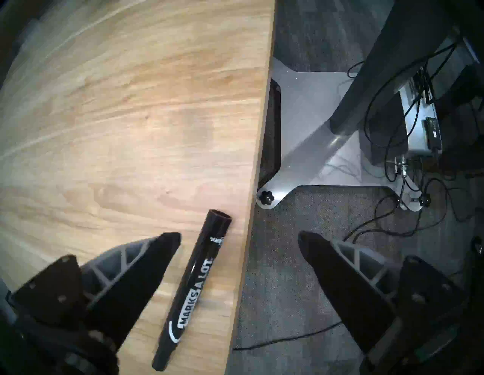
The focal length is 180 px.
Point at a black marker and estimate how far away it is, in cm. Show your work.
Location: (191, 290)
Edge pixels: (178, 286), (200, 295)
Size in pixels = √((200 − 178)² + (295 − 286)²) = 24 px
True size ≈ 1.8 cm
Depth = focal length × true size / size in pixels = 180 × 1.8 / 24 = 13.5 cm
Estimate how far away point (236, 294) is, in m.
0.142
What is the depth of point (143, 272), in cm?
7.6
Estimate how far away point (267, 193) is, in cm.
79.2
